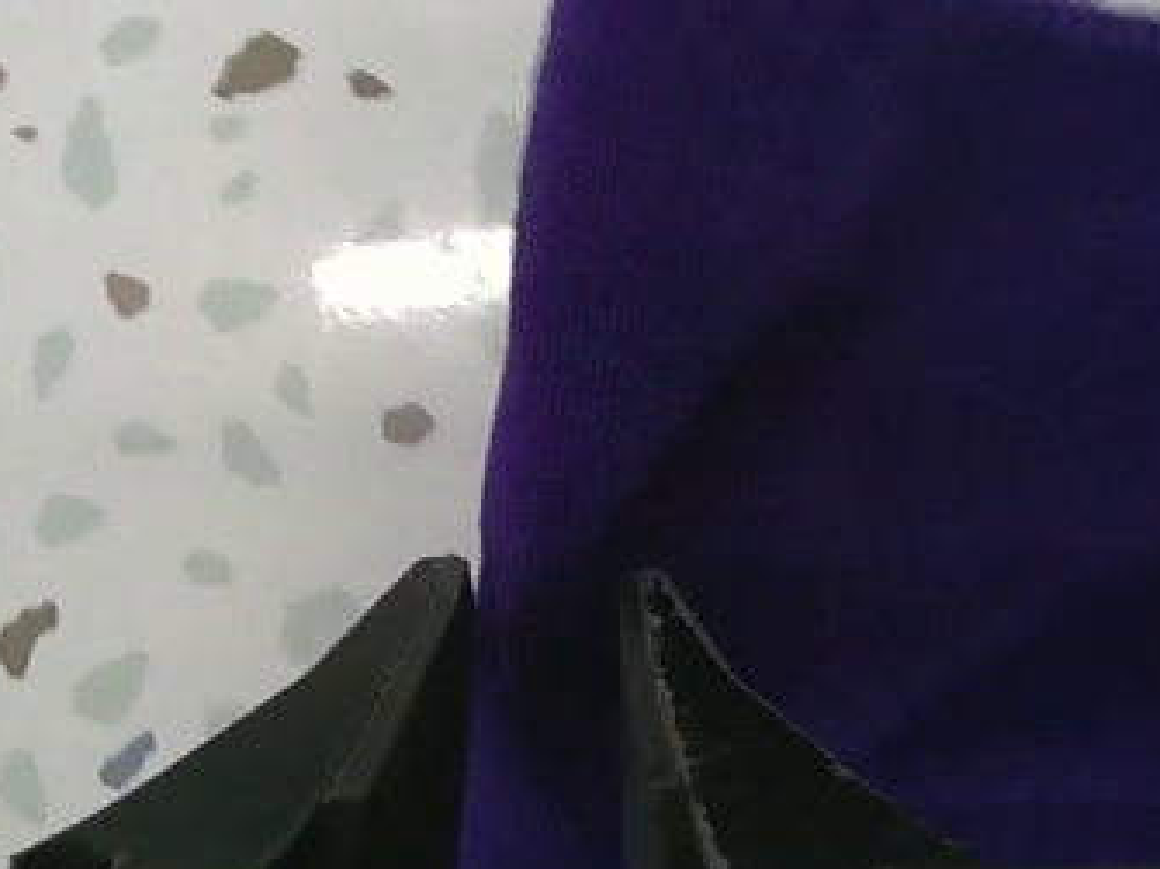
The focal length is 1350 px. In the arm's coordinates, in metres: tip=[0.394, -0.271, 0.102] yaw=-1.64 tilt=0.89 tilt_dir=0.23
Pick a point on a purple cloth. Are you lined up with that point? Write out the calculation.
Purple cloth: pixel (1158, 427)
Going straight down, the gripper lands at: (567, 582)
Offset right in the image ~ 0.066 m
Offset up in the image ~ 0.017 m
Image right, in the arm's axes = (cos(yaw), sin(yaw)) = (cos(-1.64), sin(-1.64)) = (-0.069, -0.998)
Image up, in the arm's axes = (-sin(yaw), cos(yaw)) = (0.998, -0.069)
Move = offset right * image right + offset up * image up = 0.066 * (-0.069, -0.998) + 0.017 * (0.998, -0.069) = (0.012, -0.067) m
New position = tip + move = (0.394, -0.271) + (0.012, -0.067) = (0.406, -0.338) m
Distance to move = sqrt(0.012**2 + (-0.067)**2) = 0.068 m
Lined up (within 0.02 m)? 0.068 >= 0.02, so no
